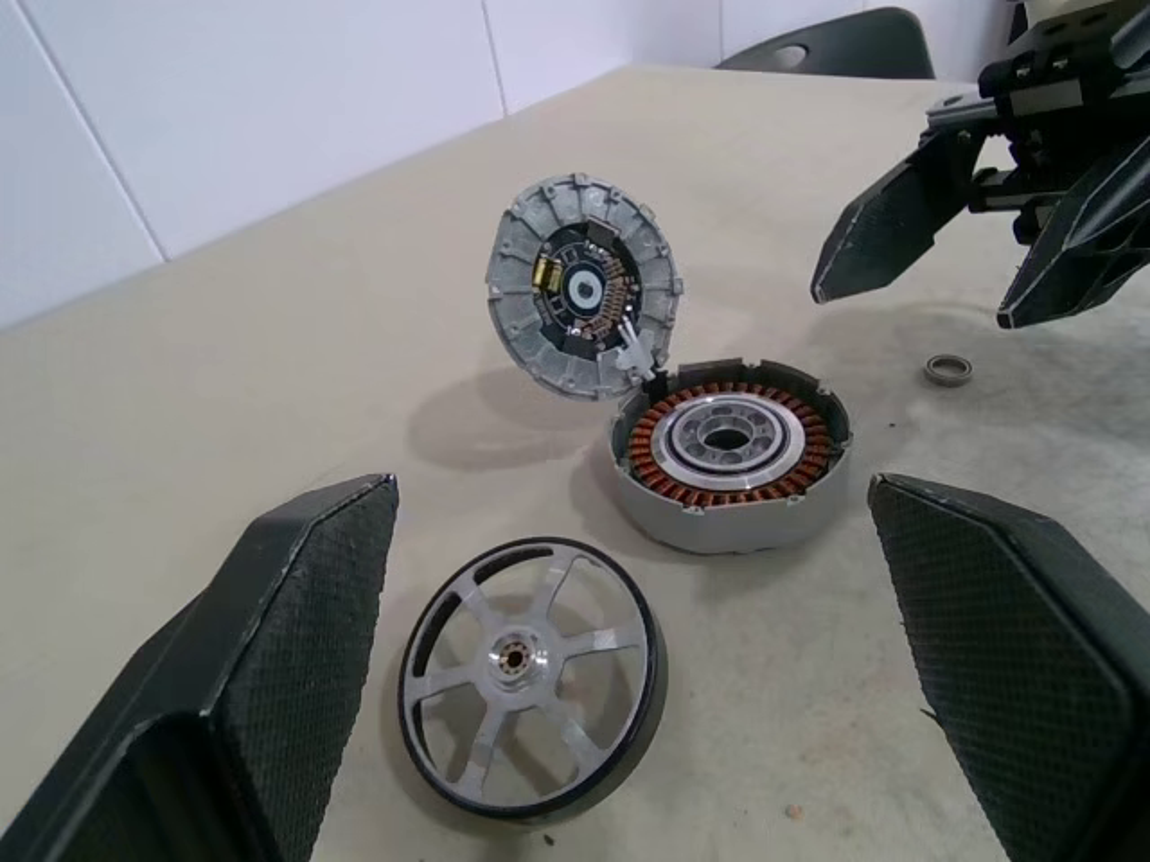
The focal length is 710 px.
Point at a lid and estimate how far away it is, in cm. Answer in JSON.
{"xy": [584, 286], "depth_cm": 27.5}
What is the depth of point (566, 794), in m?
0.183
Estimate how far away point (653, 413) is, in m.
0.287
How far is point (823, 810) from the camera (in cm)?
18.5
